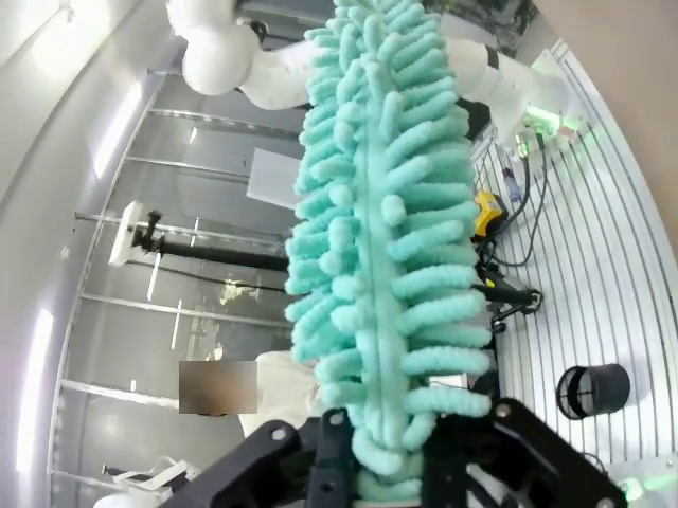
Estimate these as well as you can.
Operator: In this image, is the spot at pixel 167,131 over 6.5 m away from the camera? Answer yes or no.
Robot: no
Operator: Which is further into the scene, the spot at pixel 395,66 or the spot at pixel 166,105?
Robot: spot at pixel 166,105
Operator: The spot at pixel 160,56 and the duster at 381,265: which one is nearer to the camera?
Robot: duster at 381,265
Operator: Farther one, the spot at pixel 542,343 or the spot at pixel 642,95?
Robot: spot at pixel 542,343
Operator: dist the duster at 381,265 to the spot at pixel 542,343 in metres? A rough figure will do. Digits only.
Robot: 0.62
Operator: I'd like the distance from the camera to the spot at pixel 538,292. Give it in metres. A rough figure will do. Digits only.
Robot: 0.63
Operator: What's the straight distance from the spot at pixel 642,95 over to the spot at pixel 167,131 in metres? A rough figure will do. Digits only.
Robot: 3.19
